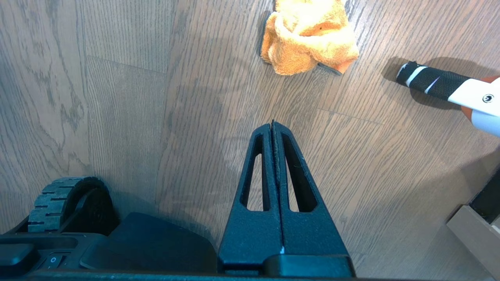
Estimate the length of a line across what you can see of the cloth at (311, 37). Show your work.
True size ≈ 13.5 cm
Endpoints: (263, 37), (356, 37)
Size in pixels = 356 - 263 = 93 px
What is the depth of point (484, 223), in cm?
45.9
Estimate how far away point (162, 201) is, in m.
0.514
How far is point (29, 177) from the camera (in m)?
0.493
